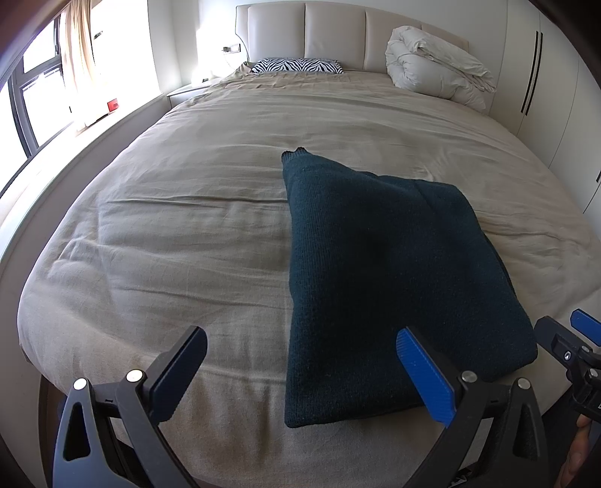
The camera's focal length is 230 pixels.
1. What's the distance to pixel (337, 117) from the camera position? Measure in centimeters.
47 cm
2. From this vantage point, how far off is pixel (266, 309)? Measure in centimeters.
19 cm
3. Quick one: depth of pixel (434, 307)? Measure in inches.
6 in
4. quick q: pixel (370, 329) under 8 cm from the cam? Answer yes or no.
No
